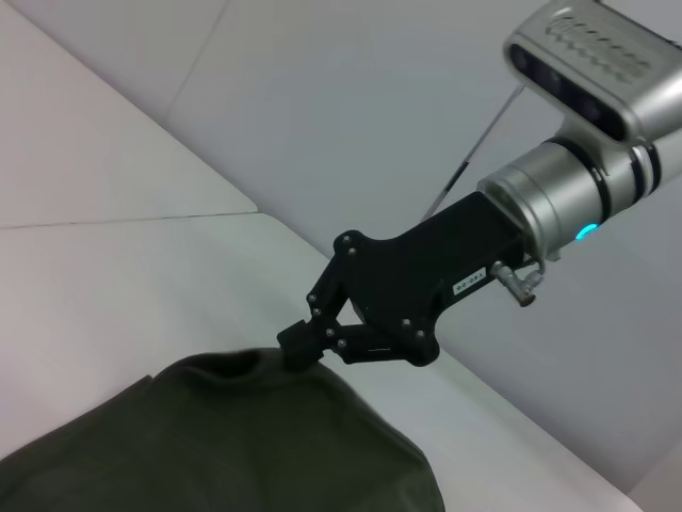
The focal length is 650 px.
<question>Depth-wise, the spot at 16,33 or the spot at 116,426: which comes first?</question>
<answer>The spot at 116,426</answer>
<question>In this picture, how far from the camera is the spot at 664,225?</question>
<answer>0.691 meters</answer>
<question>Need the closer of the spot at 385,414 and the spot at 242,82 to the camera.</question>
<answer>The spot at 385,414</answer>
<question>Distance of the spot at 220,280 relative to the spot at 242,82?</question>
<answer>0.347 meters</answer>
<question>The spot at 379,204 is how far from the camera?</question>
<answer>0.788 meters</answer>
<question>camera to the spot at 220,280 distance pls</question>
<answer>0.579 meters</answer>
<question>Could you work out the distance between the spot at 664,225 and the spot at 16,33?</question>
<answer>0.805 meters</answer>
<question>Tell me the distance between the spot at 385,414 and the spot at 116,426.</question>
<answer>0.269 meters</answer>
